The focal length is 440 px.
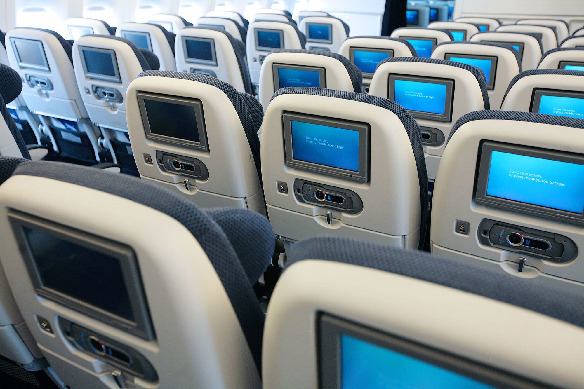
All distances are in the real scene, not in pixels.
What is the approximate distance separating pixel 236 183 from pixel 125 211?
4.12 ft

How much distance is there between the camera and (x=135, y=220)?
0.73 meters

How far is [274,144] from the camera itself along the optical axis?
1.75m

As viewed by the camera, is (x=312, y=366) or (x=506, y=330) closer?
(x=506, y=330)

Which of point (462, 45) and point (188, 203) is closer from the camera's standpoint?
point (188, 203)

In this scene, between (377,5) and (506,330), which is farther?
(377,5)

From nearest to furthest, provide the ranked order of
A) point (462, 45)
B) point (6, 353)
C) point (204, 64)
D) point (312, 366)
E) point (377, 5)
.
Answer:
1. point (312, 366)
2. point (6, 353)
3. point (462, 45)
4. point (204, 64)
5. point (377, 5)

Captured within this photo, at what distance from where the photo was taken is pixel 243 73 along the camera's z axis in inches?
173

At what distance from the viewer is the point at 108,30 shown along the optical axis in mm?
5566

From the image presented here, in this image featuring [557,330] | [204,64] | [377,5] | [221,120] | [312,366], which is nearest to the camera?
[557,330]

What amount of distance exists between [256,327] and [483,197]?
89 cm

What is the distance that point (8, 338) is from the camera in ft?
4.26

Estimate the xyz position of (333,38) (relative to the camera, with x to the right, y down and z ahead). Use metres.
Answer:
(0.60, -2.27, 6.44)

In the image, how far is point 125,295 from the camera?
0.83 m

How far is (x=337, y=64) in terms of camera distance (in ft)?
8.38

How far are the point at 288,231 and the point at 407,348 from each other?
1481mm

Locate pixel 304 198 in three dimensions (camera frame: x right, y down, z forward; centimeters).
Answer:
(5, 2, 186)

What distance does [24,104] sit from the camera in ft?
14.8

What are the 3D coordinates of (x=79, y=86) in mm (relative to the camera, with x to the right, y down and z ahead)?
(-1771, -899, 3680)

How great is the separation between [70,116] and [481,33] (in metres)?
3.97

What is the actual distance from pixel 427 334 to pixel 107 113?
3.69 meters

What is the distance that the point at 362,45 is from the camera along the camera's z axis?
3639 millimetres

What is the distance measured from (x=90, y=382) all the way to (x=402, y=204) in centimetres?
112
